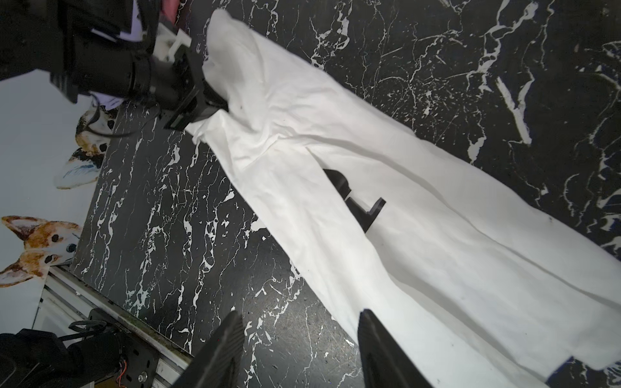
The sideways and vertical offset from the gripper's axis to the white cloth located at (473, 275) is 174 millimeters right and 78 millimeters down.
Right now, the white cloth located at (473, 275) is 217 millimeters from the gripper tips.
